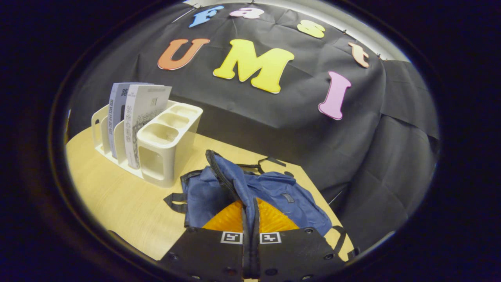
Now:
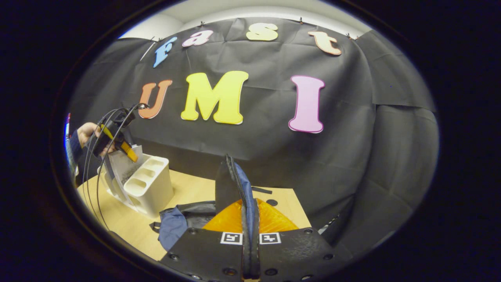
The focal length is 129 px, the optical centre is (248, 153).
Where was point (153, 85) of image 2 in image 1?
[184, 41]
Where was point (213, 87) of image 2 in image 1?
[258, 55]
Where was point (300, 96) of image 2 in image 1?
[332, 87]
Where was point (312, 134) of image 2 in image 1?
[333, 120]
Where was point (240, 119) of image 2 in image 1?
[278, 90]
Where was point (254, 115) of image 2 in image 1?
[291, 90]
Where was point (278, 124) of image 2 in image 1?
[310, 103]
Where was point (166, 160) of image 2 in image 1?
[200, 109]
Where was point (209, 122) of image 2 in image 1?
[245, 84]
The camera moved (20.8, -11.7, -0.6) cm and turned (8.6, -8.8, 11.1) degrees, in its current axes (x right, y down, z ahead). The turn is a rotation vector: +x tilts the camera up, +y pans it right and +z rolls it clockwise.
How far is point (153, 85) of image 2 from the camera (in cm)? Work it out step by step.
Match in image 1: (184, 41)
Lens distortion: too large to triangulate
Depth ~ 58.4 cm
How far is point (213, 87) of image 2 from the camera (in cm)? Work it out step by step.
Match in image 1: (258, 55)
Lens distortion: too large to triangulate
Depth ~ 57.0 cm
